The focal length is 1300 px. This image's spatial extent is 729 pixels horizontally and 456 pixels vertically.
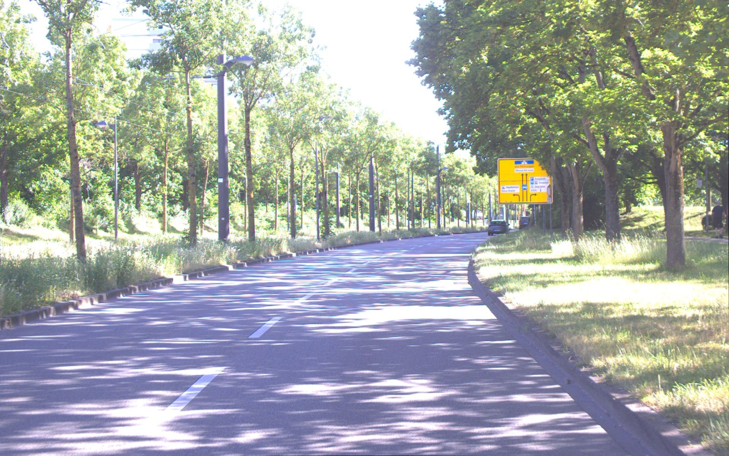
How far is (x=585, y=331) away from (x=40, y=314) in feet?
25.6

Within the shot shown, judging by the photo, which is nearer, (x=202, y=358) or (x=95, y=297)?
(x=202, y=358)

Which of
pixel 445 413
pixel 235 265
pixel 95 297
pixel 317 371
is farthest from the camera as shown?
pixel 235 265

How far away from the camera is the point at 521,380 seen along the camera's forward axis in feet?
38.2

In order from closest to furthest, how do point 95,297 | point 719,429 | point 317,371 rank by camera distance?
point 719,429 < point 317,371 < point 95,297

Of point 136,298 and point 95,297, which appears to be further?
point 136,298

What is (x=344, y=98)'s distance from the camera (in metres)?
54.6

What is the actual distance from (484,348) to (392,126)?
64.2 metres

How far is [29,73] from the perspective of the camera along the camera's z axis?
46120 millimetres

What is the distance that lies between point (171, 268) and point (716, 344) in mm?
16463

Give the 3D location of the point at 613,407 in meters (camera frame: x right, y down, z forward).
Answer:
(1.93, 1.40, 9.97)

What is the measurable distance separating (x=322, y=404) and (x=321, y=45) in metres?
36.9

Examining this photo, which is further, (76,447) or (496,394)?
(496,394)

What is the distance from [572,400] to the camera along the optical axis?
10434mm

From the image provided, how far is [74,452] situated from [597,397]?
4491 mm

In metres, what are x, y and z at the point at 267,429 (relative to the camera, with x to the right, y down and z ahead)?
(-0.66, 1.43, 9.10)

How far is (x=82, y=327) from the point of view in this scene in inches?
669

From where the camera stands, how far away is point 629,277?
25948 millimetres

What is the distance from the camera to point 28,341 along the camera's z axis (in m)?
15.2

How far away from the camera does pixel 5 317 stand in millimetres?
16715

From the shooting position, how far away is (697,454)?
7442 millimetres

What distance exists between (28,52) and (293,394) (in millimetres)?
37184

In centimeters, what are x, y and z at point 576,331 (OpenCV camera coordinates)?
(234, 117, 1425)
